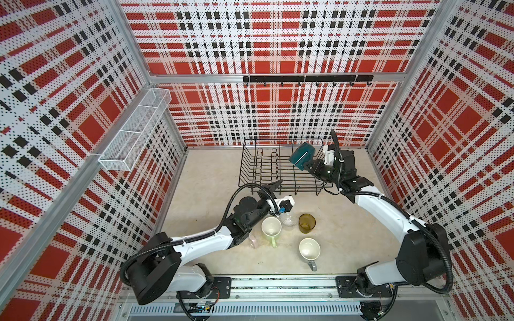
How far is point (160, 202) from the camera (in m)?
1.03
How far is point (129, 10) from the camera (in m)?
0.73
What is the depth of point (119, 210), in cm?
74.5
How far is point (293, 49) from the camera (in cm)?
83.5
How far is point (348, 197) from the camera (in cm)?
63.0
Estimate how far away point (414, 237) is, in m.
0.43
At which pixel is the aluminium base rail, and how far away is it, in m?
(252, 296), 0.746 m
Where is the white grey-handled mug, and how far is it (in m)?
(309, 249), 0.851 m
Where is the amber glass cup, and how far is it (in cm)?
(307, 222), 90.1 cm
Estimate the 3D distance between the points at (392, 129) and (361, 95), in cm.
25.7
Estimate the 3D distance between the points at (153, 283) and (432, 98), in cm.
111.5
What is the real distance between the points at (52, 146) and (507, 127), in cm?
123.9
